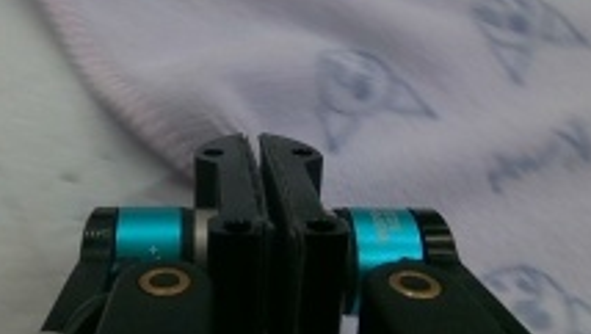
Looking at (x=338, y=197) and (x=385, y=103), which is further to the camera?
(x=385, y=103)

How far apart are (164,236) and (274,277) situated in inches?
0.62

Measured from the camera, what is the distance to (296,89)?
0.122 meters

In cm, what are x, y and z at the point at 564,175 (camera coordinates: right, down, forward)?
(5.9, 0.2, 14.6)

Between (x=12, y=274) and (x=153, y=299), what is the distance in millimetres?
46

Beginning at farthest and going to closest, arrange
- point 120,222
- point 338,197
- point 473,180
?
point 473,180
point 338,197
point 120,222

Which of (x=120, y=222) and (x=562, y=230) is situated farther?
(x=562, y=230)

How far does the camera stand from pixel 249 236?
75 millimetres

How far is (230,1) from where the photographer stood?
0.142m

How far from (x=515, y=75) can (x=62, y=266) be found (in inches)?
4.62

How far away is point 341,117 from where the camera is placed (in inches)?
4.79

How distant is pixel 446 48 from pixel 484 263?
6.6 cm

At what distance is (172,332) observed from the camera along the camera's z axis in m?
0.060

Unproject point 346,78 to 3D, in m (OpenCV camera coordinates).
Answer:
(0.011, -0.020, 0.140)

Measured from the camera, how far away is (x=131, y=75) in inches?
4.61

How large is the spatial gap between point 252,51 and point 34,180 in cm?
5.0

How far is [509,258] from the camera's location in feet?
0.362

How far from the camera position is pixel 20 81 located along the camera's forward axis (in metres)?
0.116

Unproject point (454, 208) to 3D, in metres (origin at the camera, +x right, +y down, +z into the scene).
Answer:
(0.028, 0.007, 0.114)

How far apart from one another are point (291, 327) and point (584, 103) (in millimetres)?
113

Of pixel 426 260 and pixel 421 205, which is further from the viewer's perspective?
pixel 421 205

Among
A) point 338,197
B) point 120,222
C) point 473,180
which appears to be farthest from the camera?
point 473,180

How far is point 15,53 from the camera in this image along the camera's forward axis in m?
0.119
